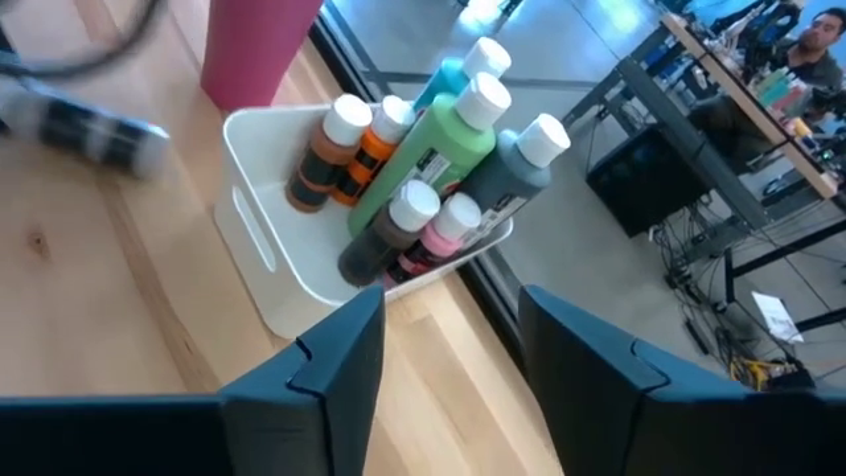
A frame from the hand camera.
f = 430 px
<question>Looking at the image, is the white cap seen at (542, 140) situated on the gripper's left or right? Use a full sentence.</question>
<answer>To bring the tool in line with the white cap seen at (542, 140), nudge it right.</answer>
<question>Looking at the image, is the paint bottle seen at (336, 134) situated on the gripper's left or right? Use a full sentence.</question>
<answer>To bring the tool in line with the paint bottle seen at (336, 134), nudge it left.</answer>
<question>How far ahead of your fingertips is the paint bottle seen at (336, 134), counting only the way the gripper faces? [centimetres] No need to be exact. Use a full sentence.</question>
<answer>The fingertips would draw level with the paint bottle seen at (336, 134) after a forward move of 19 cm.</answer>
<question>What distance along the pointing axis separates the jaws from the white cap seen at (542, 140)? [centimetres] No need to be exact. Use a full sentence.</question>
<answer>The approach depth from the fingertips to the white cap seen at (542, 140) is about 18 cm.</answer>
